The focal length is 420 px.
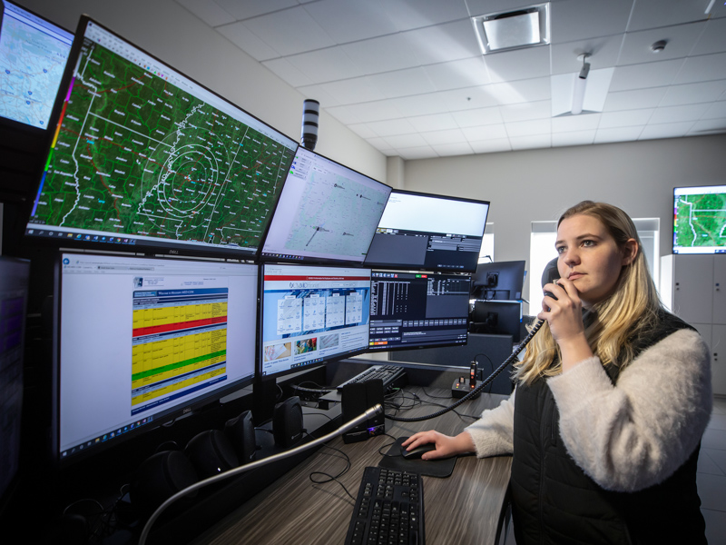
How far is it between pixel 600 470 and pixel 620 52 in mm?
3720

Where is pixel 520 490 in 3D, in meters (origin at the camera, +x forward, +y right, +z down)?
(1.09, 0.41, 0.57)

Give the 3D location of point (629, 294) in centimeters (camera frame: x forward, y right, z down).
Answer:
(109, 70, 6)

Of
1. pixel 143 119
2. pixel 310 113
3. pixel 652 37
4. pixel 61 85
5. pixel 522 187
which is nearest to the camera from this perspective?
pixel 61 85

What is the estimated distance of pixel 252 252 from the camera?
1.28 metres

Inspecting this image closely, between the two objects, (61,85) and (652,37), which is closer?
(61,85)

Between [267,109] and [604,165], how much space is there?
4.51 metres

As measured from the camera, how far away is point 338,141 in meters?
5.12

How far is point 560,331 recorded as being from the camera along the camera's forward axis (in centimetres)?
104

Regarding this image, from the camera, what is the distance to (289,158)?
1246 millimetres

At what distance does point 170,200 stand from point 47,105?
0.32m

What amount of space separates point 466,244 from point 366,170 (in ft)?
13.7

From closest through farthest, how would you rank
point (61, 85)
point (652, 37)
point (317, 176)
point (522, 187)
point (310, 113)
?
1. point (61, 85)
2. point (317, 176)
3. point (310, 113)
4. point (652, 37)
5. point (522, 187)

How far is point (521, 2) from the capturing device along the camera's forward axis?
2816 millimetres

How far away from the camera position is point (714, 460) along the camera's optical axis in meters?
2.95

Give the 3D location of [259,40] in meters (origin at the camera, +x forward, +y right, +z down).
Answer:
(3.39, -0.85, -1.89)

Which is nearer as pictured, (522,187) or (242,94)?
(242,94)

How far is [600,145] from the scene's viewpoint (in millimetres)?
5668

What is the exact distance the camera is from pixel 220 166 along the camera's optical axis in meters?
1.08

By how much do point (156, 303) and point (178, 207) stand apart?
0.84 ft

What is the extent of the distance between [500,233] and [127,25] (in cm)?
501

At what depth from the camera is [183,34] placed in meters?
3.00
